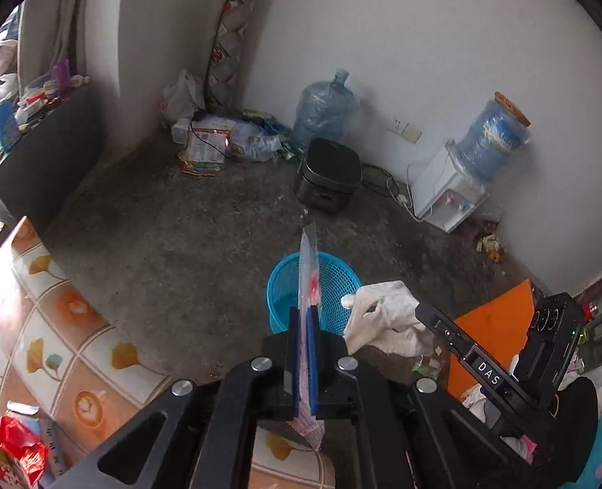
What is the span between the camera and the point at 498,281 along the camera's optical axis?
1.225m

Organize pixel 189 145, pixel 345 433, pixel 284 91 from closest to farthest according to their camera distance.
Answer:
pixel 345 433, pixel 189 145, pixel 284 91

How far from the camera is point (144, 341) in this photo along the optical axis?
1.921 feet

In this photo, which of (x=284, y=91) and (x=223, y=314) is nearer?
(x=223, y=314)

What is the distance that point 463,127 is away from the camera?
101.4 cm

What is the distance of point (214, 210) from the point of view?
35.55 inches

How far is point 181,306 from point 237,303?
0.178 metres

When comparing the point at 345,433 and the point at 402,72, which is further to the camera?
the point at 402,72

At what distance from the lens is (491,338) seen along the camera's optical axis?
66.3 centimetres

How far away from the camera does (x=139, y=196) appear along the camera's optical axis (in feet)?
2.745

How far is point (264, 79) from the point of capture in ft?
3.722

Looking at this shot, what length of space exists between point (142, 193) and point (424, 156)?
4.599 feet

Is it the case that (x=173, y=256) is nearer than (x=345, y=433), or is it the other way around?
(x=345, y=433)

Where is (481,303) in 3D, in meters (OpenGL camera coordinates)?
(0.962, -0.304, -1.062)

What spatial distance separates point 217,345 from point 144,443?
68.4 centimetres

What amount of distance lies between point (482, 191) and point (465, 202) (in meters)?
0.118

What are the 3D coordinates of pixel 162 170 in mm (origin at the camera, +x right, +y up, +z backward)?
(-593, 328, -937)

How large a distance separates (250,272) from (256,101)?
39.77 inches

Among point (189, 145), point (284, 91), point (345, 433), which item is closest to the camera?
point (345, 433)

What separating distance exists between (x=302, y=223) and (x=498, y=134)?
95.7cm

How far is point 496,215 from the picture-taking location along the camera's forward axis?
1.252 metres

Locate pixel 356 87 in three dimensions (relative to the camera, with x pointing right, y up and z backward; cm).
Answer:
(27.8, 78.6, -106.4)

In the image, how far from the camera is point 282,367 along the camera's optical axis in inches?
3.18
